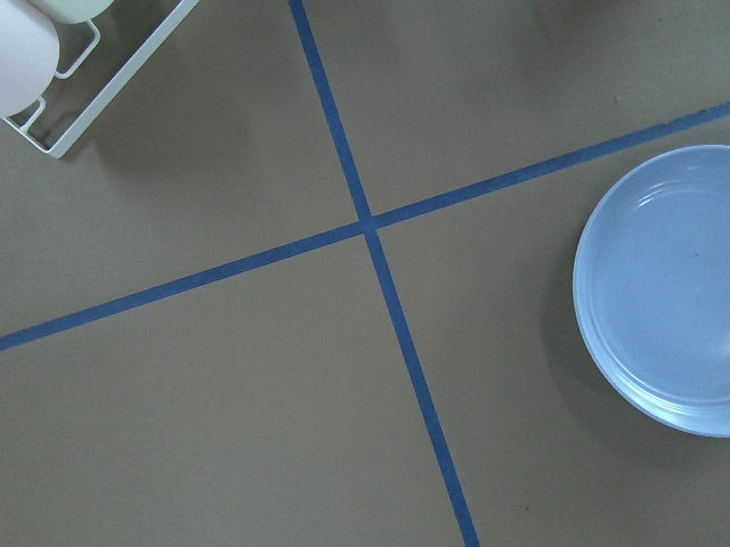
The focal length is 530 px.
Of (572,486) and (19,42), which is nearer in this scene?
(19,42)

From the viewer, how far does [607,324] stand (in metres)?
0.382

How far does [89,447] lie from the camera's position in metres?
0.381

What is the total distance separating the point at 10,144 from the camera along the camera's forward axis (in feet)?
1.294

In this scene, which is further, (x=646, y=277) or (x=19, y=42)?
(x=646, y=277)

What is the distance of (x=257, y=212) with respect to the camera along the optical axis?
15.39 inches

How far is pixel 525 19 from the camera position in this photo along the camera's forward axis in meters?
0.399

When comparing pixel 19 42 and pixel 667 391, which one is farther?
pixel 667 391

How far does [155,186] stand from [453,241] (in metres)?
0.223

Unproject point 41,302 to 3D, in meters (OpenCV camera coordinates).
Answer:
(-0.237, 0.019, 0.387)

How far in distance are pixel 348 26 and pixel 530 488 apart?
14.35 inches

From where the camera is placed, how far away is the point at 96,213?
0.391 meters

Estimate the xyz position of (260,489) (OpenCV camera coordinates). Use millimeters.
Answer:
(-75, 152, 379)

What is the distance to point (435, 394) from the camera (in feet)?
1.256

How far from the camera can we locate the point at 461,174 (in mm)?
392

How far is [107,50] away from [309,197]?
18.8 cm

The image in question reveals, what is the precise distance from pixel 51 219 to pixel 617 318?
420 mm

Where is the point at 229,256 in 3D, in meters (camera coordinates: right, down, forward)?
(-0.099, -0.014, 0.389)

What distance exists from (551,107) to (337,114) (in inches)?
6.29

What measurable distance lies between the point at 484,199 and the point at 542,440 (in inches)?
7.05

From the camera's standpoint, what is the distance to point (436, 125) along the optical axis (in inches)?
15.53
